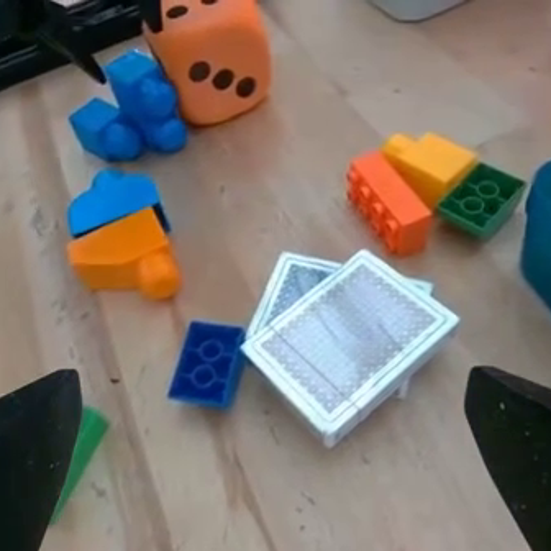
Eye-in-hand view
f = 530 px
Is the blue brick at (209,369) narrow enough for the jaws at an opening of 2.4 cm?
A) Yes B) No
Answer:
B
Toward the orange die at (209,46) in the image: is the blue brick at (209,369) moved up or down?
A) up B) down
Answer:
A
